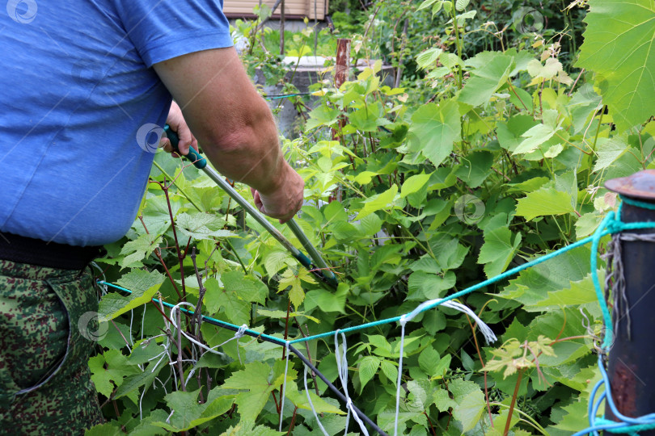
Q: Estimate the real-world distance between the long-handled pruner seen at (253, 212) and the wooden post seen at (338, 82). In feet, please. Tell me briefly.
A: It's about 3.9 ft.
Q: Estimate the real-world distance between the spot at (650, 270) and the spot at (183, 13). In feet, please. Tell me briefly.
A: It's about 2.5 ft.
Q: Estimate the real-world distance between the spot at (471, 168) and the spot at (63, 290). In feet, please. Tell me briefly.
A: It's about 3.5 ft.
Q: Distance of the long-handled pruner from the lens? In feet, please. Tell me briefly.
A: Roughly 6.1 ft from the viewpoint.
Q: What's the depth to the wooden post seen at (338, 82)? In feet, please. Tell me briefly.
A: 9.6 ft.
